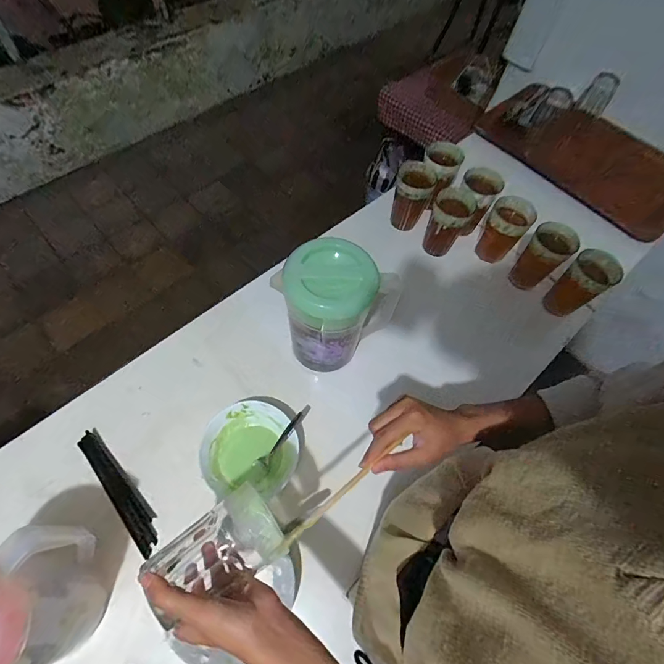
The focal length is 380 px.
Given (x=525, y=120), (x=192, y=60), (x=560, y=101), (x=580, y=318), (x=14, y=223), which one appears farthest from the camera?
(x=192, y=60)

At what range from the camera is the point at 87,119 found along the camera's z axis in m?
1.752

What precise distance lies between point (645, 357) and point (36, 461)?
1571 millimetres

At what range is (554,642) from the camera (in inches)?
7.26

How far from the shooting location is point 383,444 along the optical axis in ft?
1.263

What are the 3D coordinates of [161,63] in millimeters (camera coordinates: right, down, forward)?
(-812, -1276, 1799)

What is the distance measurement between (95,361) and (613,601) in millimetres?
1839

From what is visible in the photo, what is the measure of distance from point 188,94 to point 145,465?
205.8cm

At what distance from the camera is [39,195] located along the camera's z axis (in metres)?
1.717

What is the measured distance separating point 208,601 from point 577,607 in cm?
27.1

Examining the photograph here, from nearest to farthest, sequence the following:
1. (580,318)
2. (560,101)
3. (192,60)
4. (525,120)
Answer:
1. (580,318)
2. (560,101)
3. (525,120)
4. (192,60)

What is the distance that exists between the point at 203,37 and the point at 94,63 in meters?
0.489

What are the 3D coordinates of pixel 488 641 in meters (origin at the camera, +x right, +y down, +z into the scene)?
(0.089, 0.177, 0.216)

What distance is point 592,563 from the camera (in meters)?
0.197

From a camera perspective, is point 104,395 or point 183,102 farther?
point 183,102

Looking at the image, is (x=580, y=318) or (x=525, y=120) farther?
(x=525, y=120)

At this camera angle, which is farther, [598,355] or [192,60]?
[192,60]

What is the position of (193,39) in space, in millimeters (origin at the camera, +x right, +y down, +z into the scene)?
(-639, -1343, 1740)

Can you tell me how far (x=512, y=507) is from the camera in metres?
0.268

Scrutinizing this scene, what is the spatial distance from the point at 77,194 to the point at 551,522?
1.994 meters

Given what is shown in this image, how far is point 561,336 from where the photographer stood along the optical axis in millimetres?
771

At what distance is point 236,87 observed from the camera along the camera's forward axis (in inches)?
76.55

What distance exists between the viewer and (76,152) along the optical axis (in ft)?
5.517
